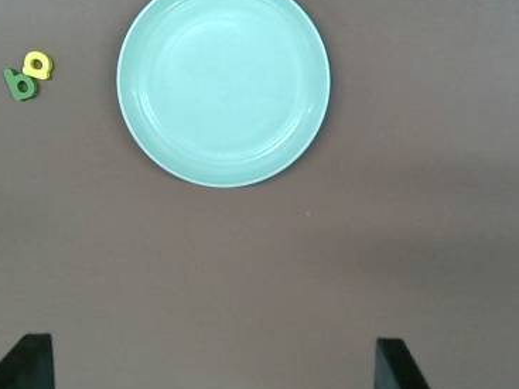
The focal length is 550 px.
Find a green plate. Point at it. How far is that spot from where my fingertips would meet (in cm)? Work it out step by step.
Where the fingertips would meet: pixel (219, 350), depth ~ 16.4 cm
Green plate: pixel (221, 70), depth ~ 52.2 cm
Ahead = object depth - fingertip depth = 52.2 - 16.4 = 35.8 cm
Right of the fingertips ~ -2.2 cm
Down from the fingertips ~ -13.7 cm
Distance = sqrt(ahead**2 + right**2 + down**2) = sqrt(35.8**2 + (-2.2)**2 + (-13.7)**2) = 38.4 cm
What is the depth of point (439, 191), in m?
0.555
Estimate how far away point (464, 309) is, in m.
0.580
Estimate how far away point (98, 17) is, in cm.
52.3
